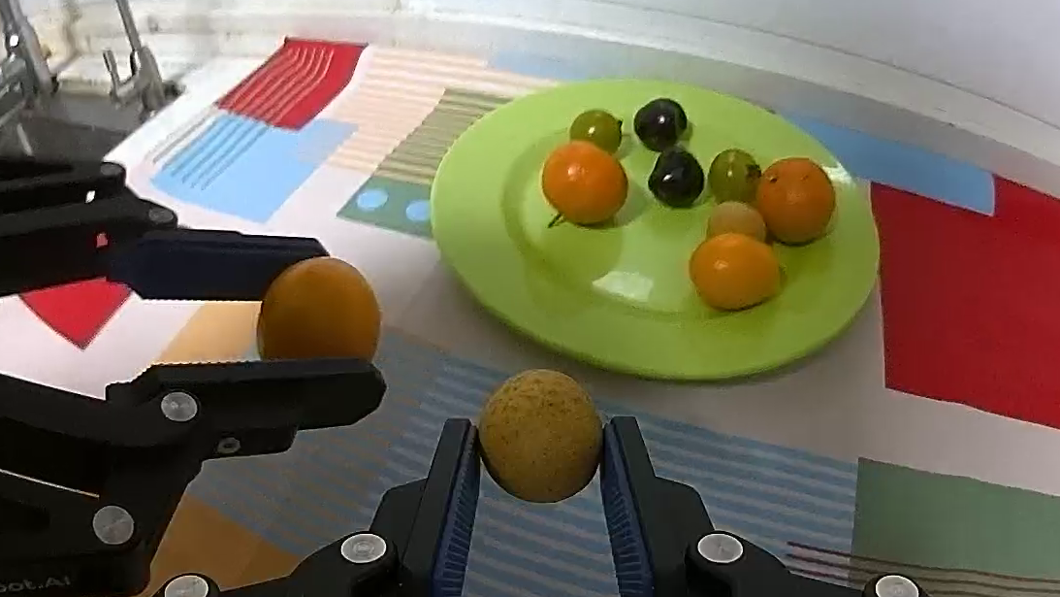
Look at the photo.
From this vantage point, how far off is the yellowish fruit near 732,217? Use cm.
About 25 cm
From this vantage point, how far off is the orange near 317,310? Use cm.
About 13 cm
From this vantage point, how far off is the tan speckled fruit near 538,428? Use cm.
About 11 cm
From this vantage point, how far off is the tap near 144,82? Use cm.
About 41 cm
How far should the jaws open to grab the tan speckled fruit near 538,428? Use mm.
About 23 mm
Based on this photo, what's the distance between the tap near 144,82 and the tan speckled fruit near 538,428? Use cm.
About 49 cm
